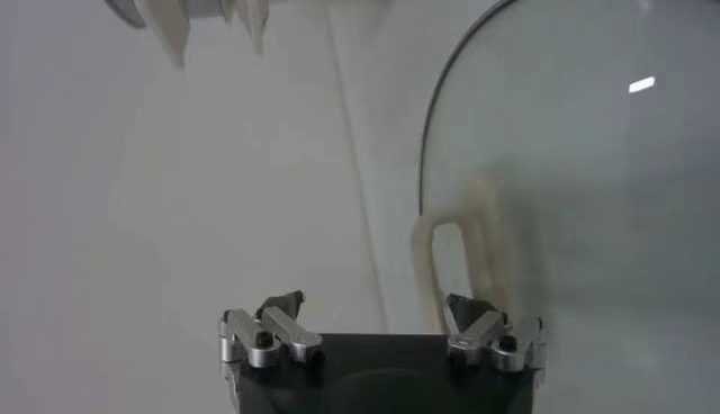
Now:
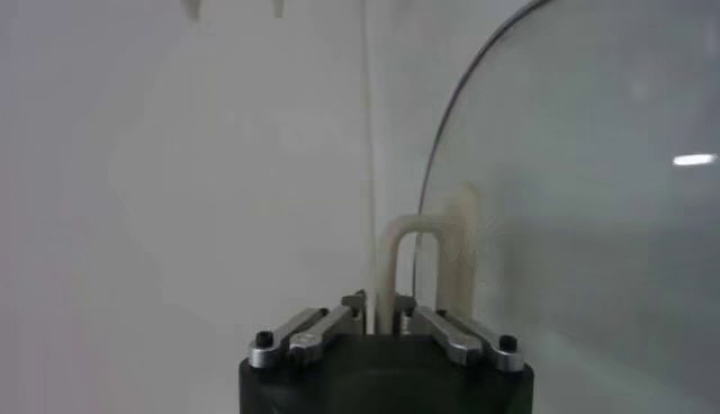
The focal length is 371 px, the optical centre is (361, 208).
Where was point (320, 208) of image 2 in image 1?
[313, 227]
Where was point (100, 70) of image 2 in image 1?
[77, 120]
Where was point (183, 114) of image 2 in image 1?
[166, 153]
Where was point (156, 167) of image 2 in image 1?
[145, 208]
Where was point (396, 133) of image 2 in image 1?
[378, 143]
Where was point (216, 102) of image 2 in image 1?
[197, 137]
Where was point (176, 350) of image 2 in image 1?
[187, 390]
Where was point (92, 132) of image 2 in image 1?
[76, 183]
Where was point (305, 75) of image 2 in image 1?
[281, 100]
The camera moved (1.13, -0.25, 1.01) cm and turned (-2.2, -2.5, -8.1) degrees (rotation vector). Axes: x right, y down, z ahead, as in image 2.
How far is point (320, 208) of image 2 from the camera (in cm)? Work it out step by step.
Match in image 1: (313, 227)
Lens distortion: small
With the camera's turn undone = (313, 227) rotated by (2.2, 2.5, 8.1) degrees = (328, 207)
Disparity in x = 328 - 320 = 8 px, too small to triangulate
Depth ≈ 54.6 cm
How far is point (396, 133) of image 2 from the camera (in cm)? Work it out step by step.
Match in image 1: (378, 143)
Lens distortion: small
With the camera's turn undone = (378, 143) rotated by (2.2, 2.5, 8.1) degrees = (405, 132)
Disparity in x = 405 - 396 = 9 px, too small to triangulate
Depth ≈ 43.7 cm
